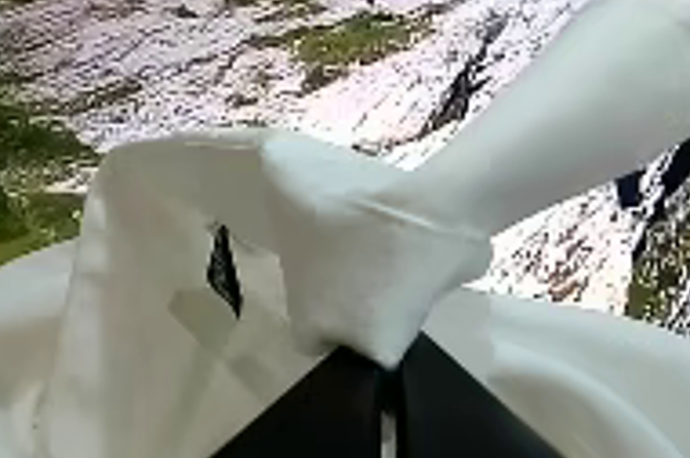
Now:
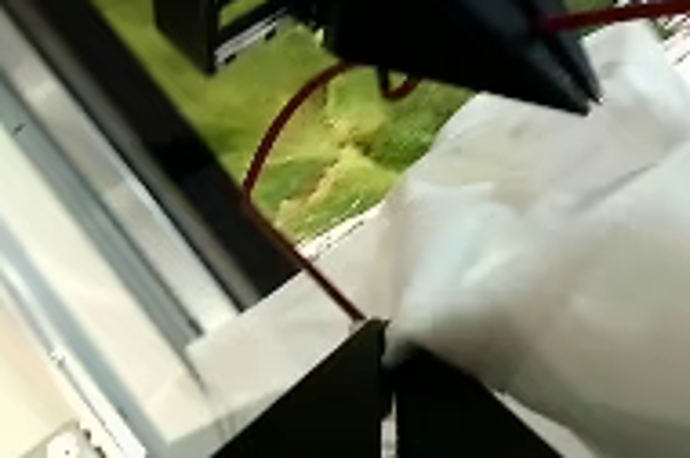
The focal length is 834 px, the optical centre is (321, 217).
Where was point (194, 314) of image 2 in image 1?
out of view
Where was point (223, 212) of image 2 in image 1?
out of view
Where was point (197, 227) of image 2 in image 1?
out of view
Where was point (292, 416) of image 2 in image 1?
on the gripper
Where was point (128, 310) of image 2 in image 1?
out of view
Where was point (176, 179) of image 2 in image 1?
out of view
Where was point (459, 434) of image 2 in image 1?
on the gripper
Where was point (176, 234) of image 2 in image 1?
out of view
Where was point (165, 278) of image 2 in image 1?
out of view
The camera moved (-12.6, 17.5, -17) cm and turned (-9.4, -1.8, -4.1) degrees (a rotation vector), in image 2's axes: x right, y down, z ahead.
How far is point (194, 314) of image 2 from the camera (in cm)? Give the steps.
Same point in image 1: out of view, so can't triangulate
Depth by eye: about 51.5 cm
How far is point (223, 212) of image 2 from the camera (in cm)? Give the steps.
Same point in image 1: out of view, so can't triangulate
Depth by eye: about 53.6 cm
